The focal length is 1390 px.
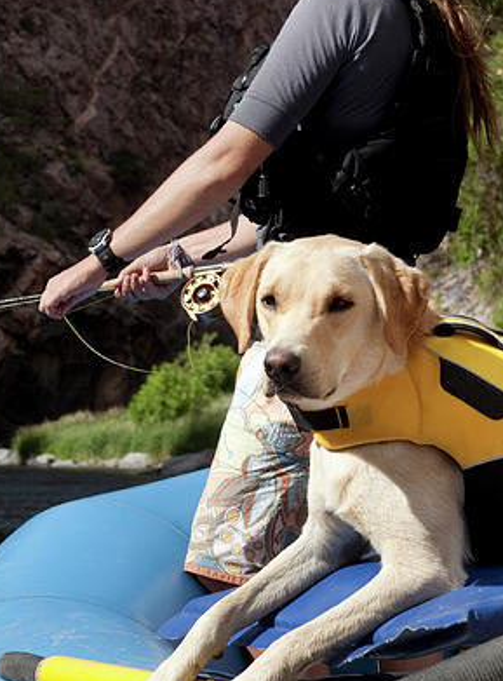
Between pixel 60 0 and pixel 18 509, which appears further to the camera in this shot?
pixel 60 0

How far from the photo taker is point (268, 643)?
3068 millimetres

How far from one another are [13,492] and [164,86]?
121 ft

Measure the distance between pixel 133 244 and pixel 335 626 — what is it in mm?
1245

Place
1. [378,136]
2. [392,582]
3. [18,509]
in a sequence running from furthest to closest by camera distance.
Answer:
[18,509] → [378,136] → [392,582]

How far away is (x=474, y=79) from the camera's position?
11.8 feet

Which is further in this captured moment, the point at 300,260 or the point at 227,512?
the point at 227,512

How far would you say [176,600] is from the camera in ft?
14.7

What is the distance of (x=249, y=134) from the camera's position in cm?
326

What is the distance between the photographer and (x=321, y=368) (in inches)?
113

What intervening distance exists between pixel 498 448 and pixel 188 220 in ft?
3.23

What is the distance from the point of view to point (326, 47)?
10.7ft

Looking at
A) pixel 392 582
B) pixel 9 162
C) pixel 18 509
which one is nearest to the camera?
pixel 392 582

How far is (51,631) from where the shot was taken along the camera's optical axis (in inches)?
151

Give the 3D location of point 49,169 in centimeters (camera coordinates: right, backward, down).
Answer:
(-741, -5076, -627)

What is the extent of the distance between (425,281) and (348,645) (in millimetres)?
773

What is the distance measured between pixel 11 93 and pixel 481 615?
4996 centimetres

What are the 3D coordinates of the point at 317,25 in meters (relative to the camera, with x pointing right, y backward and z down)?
(0.16, -3.25, -0.75)

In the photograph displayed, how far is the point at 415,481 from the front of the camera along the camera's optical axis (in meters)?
2.98

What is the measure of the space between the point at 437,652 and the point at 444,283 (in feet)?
93.3

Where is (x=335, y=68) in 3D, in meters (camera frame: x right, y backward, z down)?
(0.20, -3.28, -0.65)

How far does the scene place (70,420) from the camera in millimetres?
38361
